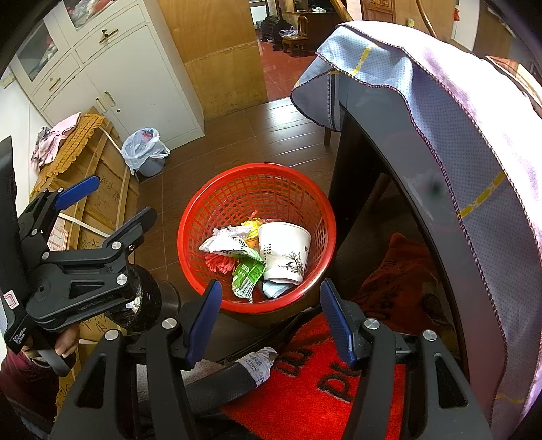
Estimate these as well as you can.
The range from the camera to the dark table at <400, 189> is 18.0cm.
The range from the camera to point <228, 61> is 105.2cm.
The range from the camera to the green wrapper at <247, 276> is 29.1cm.
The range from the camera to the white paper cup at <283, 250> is 28.6cm.
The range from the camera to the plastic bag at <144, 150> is 89.2cm.
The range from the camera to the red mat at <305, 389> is 17.8cm.
